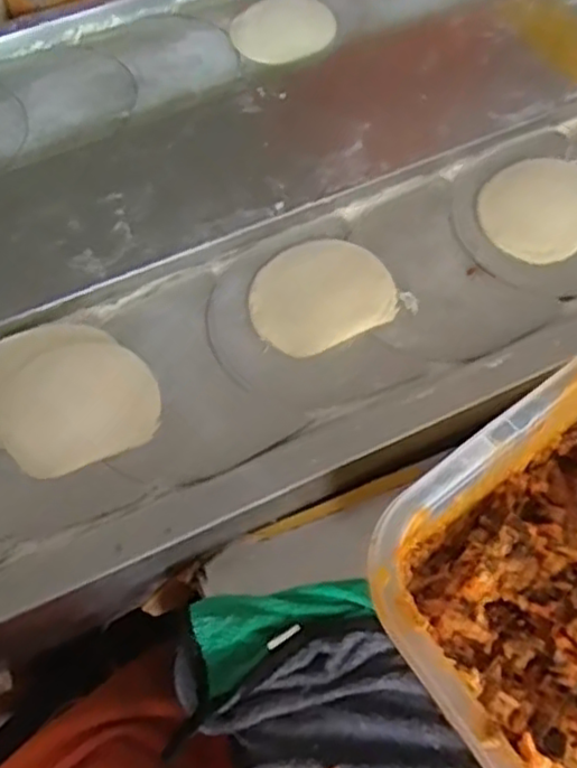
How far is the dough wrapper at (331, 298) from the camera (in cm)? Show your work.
Edge pixels: (252, 325), (384, 264)
True span ≈ 10.3 cm
Span in pixels = √((384 − 252)² + (325 − 264)²) = 145 px
Focal length ≈ 710 px
Distance = focal length × true span / span in pixels = 710 × 10.3 / 145 = 50.4 cm
